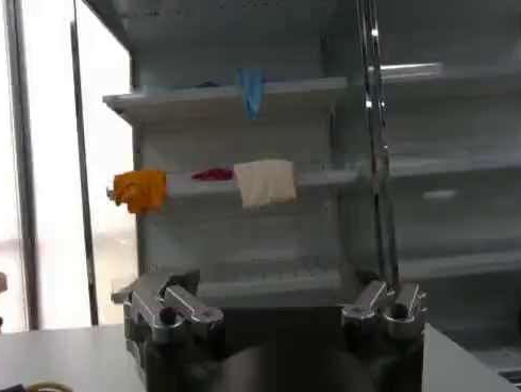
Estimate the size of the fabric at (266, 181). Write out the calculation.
True size ≈ 19.5 cm
Endpoints: (238, 186), (294, 177)
Size in the image = √((294 − 238)² + (186 − 177)²) = 57 px
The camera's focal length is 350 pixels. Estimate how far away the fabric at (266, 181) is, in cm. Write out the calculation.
Depth = focal length × true size ÷ size in the image = 350 × 19.5 ÷ 57 = 119.7 cm
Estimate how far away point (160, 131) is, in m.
1.63
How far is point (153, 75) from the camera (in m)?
1.66
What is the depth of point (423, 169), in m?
1.24
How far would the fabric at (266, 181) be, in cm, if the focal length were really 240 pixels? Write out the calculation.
Depth = focal length × true size ÷ size in the image = 240 × 19.5 ÷ 57 = 82.1 cm
